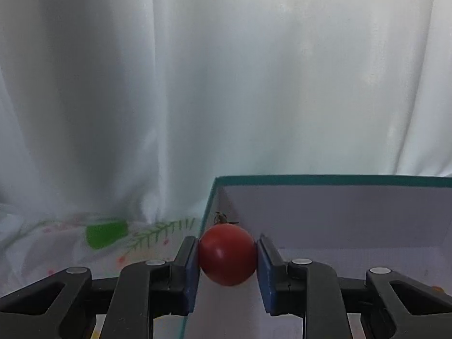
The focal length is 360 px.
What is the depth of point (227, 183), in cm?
36.7
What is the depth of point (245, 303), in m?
0.35
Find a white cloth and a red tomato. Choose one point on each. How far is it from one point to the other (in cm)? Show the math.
White cloth: at (108, 27), depth ≈ 31.2 cm
Red tomato: at (228, 249), depth ≈ 13.1 cm
Difference in the image plane ≈ 19.5 cm
Depth difference = 31.2 - 13.1 = 18.1 cm
Straight-line distance = √(difference in the image plane² + depth difference²) = √(19.5² + 18.1²) = 26.6 cm
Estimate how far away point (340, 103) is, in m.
0.40
